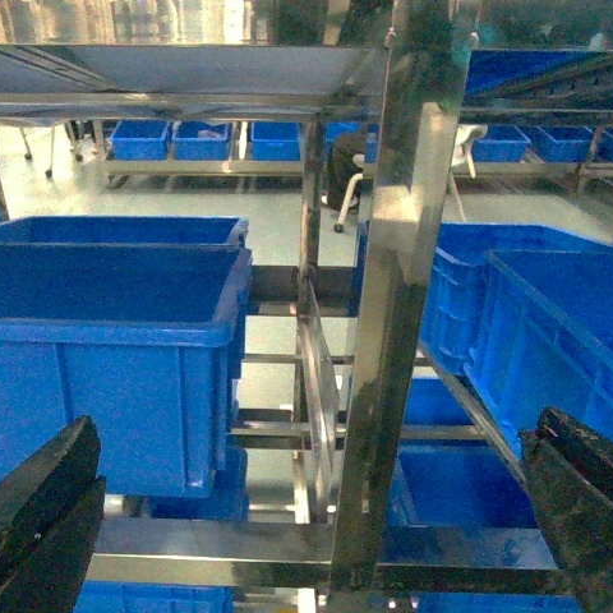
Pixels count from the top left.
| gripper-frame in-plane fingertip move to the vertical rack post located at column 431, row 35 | 0.06 meters to the right / 0.06 meters up. |
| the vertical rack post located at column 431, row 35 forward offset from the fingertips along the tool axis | 0.18 meters. |
